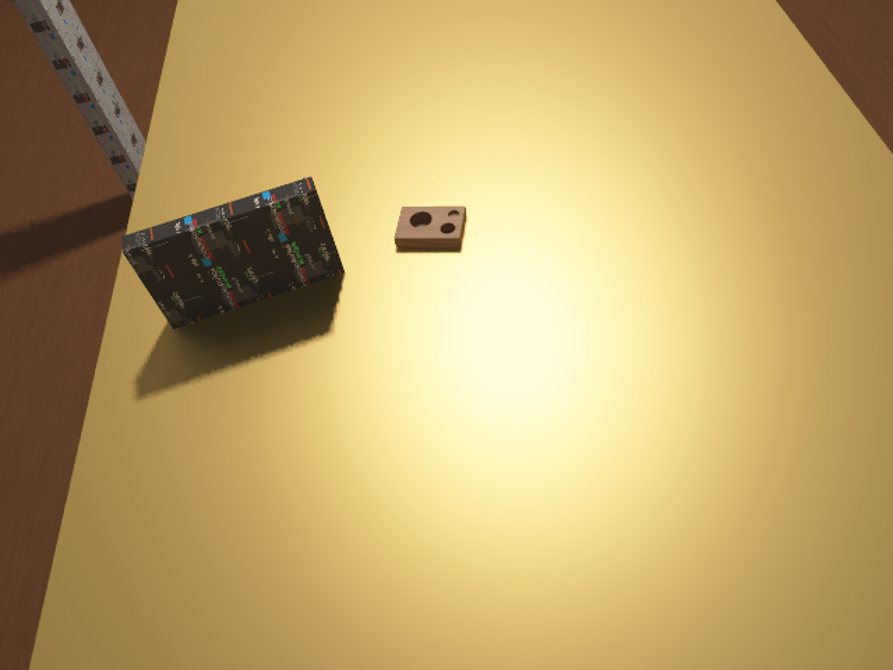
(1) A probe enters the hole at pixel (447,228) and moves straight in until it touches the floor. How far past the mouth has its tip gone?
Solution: 12 millimetres
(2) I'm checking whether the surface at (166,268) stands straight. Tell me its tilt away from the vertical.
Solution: 0 degrees
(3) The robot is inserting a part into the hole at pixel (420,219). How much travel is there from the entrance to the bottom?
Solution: 13 millimetres
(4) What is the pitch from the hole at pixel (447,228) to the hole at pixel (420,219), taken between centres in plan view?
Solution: 37 millimetres
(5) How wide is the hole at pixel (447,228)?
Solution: 18 millimetres
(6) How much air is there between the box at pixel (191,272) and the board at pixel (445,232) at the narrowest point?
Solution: 65 millimetres
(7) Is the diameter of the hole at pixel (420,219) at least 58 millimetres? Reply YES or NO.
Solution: NO
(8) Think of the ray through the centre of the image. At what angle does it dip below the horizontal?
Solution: 51 degrees
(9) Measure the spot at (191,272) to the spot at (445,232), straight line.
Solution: 287 millimetres
